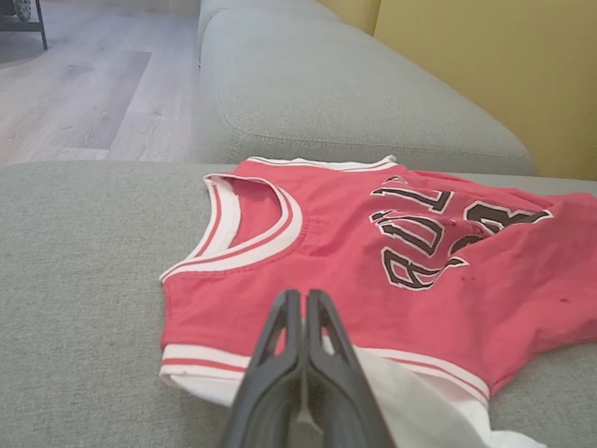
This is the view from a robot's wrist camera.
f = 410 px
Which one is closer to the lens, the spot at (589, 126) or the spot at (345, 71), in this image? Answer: the spot at (589, 126)
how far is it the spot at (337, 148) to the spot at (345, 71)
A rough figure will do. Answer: approx. 28 cm
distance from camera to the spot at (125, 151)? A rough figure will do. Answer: approx. 117 cm
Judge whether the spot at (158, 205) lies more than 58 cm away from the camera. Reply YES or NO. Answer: NO
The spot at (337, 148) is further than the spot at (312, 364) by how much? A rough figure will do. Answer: approx. 54 cm
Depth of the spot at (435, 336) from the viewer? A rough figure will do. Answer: approx. 22 cm
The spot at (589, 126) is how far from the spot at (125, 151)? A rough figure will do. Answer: approx. 110 cm
